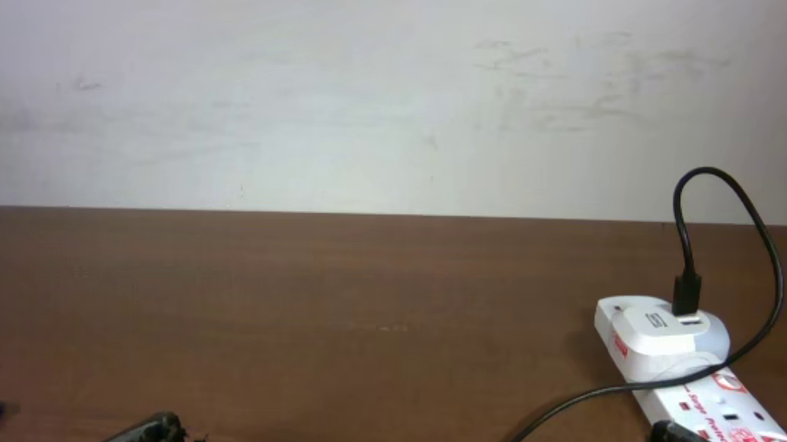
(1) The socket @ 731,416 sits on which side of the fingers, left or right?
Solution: right
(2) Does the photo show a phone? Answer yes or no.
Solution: No.
